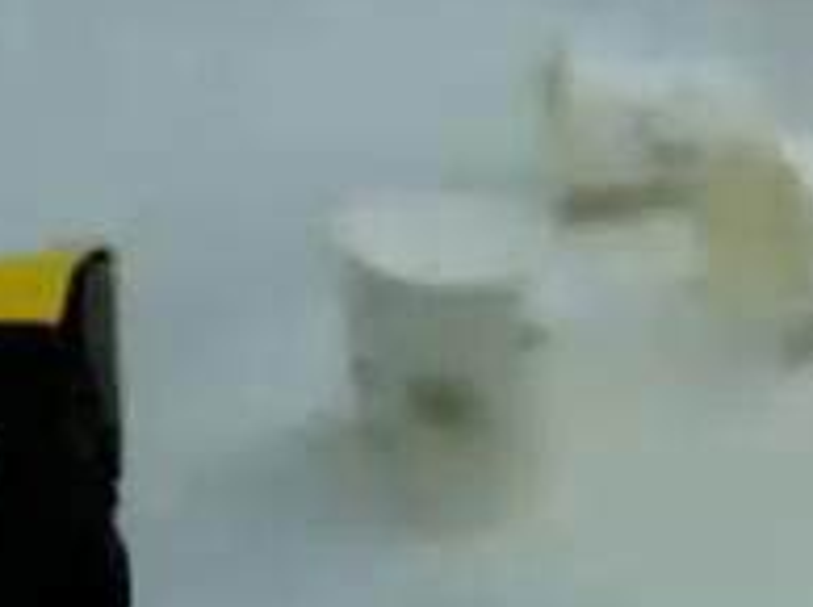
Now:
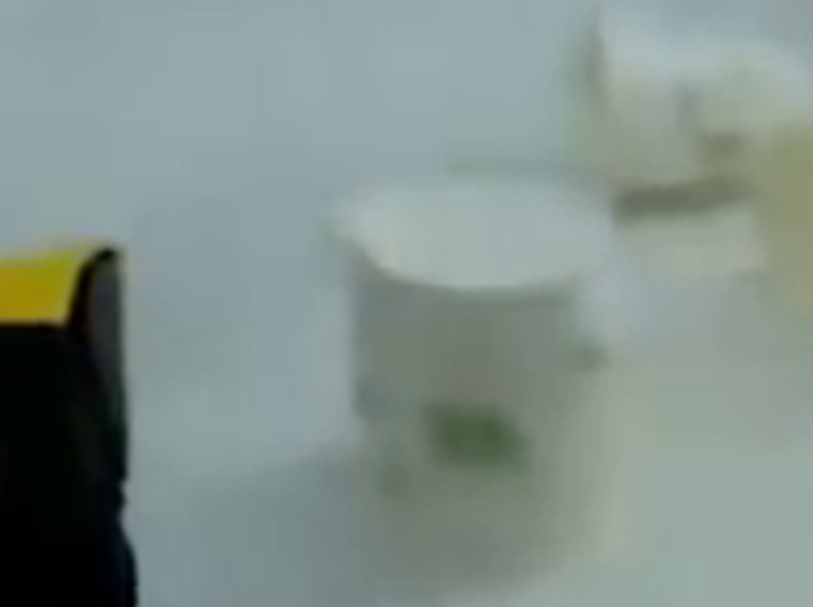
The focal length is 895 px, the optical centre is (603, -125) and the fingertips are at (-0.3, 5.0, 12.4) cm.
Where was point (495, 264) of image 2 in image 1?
[472, 262]
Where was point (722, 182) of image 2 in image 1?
[674, 186]
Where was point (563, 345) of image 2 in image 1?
[527, 340]
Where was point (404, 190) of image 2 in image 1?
[387, 198]
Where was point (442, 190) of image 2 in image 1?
[422, 198]
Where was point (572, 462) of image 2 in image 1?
[531, 439]
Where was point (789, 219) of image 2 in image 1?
[719, 229]
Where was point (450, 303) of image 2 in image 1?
[436, 299]
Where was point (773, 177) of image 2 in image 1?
[717, 185]
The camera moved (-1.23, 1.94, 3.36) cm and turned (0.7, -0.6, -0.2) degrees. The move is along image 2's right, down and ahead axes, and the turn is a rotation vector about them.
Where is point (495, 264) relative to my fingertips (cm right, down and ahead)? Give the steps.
Match in image 1: (472, 262)
Lens distortion: too large to triangulate
Depth by eye: about 15.6 cm
Right of the camera: about -2.0 cm
Down from the camera: about 7.3 cm
From the fingertips = (right, down, depth) - fingertips = (-2.0, 7.3, 15.6) - (-0.3, 5.0, 12.4) = (-1.7, 2.3, 3.2) cm
Between the fingers? no
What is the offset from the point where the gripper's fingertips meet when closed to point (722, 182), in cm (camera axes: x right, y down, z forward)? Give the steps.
Match in image 1: (674, 186)
Lens distortion: too large to triangulate
Depth by eye: about 31.9 cm
Right of the camera: about 4.4 cm
Down from the camera: about 11.5 cm
From the fingertips = (right, down, depth) - fingertips = (4.4, 11.5, 31.9) - (-0.3, 5.0, 12.4) = (4.7, 6.5, 19.5) cm
Between the fingers? no
